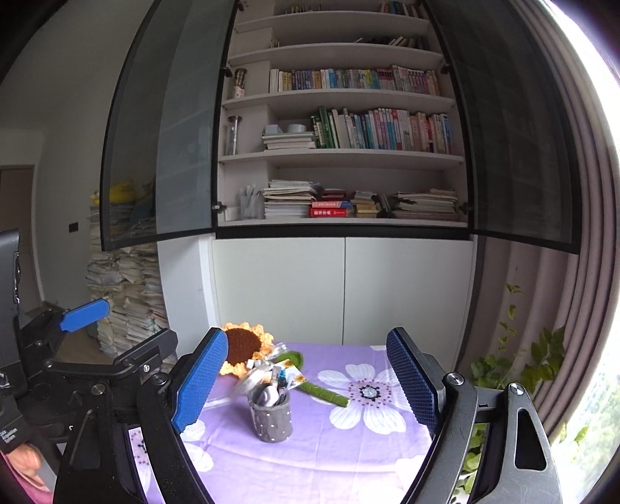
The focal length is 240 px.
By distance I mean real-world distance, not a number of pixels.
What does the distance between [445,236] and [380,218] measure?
26.9 centimetres

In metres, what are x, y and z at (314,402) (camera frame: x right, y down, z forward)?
(0.015, 0.300, 0.462)

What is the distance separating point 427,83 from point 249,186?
99.4 centimetres

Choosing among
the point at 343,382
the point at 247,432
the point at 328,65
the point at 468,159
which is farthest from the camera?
the point at 328,65

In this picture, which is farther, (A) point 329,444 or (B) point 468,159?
(B) point 468,159

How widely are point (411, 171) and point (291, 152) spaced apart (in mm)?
620

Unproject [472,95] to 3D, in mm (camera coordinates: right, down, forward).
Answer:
(660, -678, 599)

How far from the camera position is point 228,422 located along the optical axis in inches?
15.33

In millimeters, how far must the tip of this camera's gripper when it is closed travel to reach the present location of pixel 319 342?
860

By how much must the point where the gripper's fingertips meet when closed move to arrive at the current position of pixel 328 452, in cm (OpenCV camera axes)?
(3.5, 29.1, 19.6)

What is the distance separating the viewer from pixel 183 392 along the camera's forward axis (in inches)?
2.79

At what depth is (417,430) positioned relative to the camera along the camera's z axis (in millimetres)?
346

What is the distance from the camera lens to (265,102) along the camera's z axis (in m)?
0.851

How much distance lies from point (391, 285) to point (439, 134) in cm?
72.2

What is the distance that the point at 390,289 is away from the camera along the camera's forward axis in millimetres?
862

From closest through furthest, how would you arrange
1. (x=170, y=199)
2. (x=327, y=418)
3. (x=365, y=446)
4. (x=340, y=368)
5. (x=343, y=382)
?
(x=365, y=446) < (x=327, y=418) < (x=343, y=382) < (x=340, y=368) < (x=170, y=199)

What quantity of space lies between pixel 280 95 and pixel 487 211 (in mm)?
934

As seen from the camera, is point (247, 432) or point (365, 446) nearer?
point (365, 446)

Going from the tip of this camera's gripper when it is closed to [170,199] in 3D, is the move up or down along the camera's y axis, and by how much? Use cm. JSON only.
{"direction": "up", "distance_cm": 24.9}

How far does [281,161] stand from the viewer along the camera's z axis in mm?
971

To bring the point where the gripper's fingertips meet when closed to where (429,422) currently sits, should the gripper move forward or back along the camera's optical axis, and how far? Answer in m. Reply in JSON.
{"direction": "back", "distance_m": 0.063}

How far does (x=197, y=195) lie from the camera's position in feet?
2.632

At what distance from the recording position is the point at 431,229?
820 millimetres

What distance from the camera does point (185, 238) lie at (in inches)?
33.77

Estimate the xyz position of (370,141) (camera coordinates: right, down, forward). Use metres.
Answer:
(0.270, -0.534, 0.906)

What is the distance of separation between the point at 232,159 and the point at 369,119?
614 mm

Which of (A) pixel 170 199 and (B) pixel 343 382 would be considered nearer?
(B) pixel 343 382
